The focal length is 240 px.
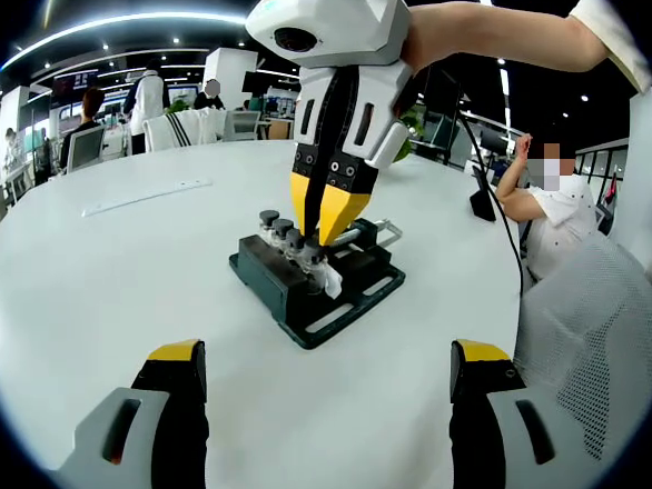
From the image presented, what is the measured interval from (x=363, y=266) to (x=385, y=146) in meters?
0.139

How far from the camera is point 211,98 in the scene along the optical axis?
3107mm

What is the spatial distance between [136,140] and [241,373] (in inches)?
96.06

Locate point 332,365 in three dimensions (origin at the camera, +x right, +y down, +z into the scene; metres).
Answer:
(0.005, 0.089, 0.156)

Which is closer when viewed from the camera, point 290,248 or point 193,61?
point 290,248

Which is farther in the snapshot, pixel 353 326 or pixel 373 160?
pixel 353 326

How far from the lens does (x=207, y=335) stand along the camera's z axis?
0.518 ft

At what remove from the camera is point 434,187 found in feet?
2.480

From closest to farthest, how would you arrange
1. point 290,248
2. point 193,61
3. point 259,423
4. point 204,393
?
point 204,393 → point 259,423 → point 290,248 → point 193,61

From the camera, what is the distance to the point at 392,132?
0.366ft

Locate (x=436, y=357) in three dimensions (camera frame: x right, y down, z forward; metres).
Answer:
(0.095, 0.097, 0.169)

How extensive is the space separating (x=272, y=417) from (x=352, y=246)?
0.194 m

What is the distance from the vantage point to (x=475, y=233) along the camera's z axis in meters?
0.439

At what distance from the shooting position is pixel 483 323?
208mm

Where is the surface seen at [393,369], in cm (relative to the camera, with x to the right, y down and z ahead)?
(5.2, 9.6, 15.8)

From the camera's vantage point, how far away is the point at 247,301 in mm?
198

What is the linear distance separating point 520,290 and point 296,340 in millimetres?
347

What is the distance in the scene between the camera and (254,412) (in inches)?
4.49

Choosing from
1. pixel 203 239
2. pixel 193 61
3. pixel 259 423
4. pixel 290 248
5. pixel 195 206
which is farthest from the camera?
pixel 193 61

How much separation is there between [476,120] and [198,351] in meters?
6.674

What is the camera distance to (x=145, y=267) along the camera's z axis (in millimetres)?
204

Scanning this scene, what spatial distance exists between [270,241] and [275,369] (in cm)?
10.9
